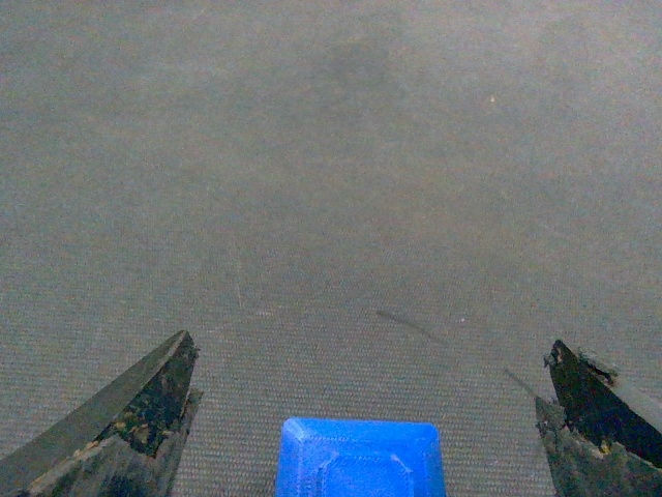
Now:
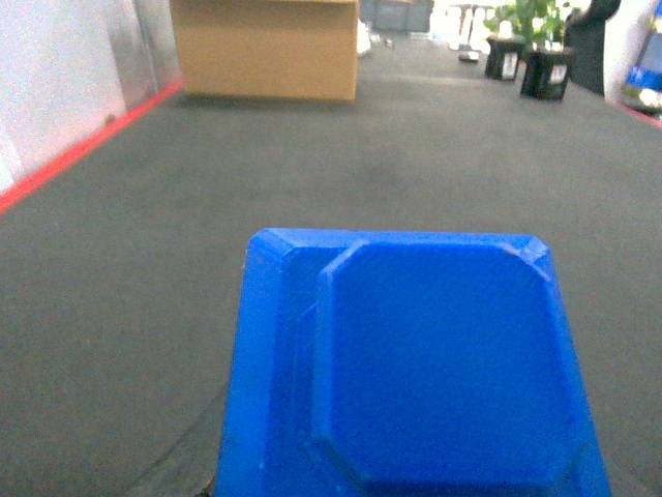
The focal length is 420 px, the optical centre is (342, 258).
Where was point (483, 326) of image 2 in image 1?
moved
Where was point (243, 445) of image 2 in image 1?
out of view
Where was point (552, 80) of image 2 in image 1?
out of view
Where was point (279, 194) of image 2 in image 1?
[163, 102]
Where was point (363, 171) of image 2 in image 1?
[330, 56]
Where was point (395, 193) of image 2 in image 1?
[376, 103]
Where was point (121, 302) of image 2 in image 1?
out of view
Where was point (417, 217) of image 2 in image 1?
[407, 162]
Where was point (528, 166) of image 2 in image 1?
[623, 50]
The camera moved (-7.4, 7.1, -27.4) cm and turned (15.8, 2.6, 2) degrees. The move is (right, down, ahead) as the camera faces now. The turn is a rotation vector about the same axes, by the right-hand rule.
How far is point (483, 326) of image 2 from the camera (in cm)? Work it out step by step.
In image 1: it moved, so can't triangulate
Depth ≈ 6.3 cm
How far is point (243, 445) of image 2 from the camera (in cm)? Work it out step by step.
In image 1: out of view, so can't triangulate
Depth ≈ 6.1 cm
